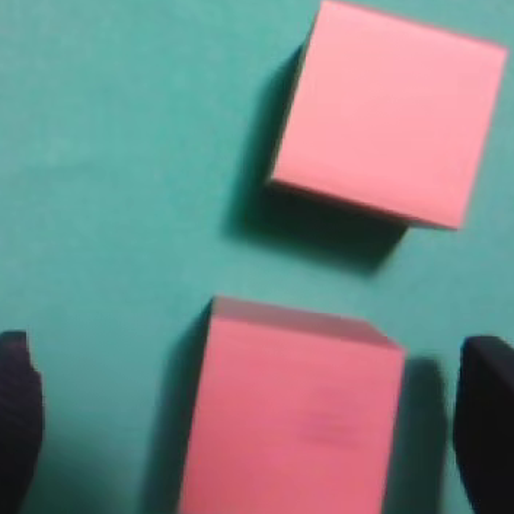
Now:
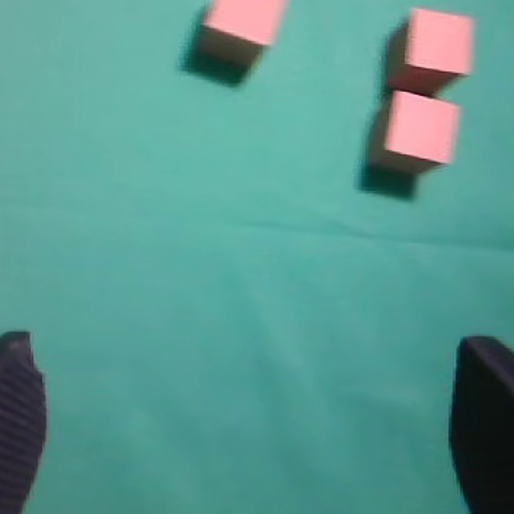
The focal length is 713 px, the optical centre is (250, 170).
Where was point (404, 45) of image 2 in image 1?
out of view
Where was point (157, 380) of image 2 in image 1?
out of view
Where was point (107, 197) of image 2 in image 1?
out of view
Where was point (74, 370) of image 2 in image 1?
out of view
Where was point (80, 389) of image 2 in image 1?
out of view
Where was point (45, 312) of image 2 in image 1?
out of view
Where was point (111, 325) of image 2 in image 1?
out of view
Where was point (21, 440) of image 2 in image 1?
on the gripper
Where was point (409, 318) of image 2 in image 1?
out of view
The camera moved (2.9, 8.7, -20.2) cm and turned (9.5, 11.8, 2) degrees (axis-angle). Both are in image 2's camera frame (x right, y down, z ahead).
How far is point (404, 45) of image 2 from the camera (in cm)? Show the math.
Match in image 1: out of view, so can't triangulate
Depth by eye ≈ 34.4 cm
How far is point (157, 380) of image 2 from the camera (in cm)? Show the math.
Match in image 1: out of view, so can't triangulate
Depth by eye ≈ 30.6 cm
